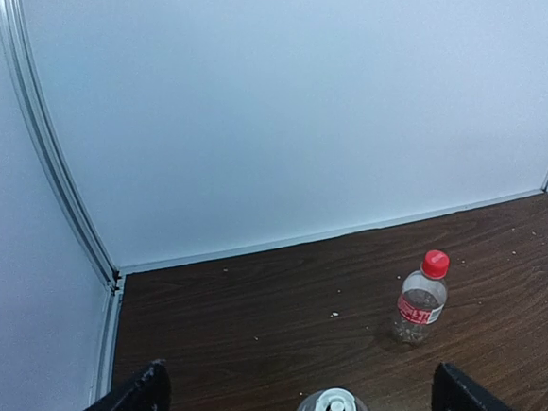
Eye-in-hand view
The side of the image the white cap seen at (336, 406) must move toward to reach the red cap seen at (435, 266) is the right.
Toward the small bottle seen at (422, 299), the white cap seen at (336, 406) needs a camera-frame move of 12.6cm right, 3.6cm up and 16.1cm forward.
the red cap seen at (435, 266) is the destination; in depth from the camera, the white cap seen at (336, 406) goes farther
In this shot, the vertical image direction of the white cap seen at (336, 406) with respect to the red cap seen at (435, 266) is down.
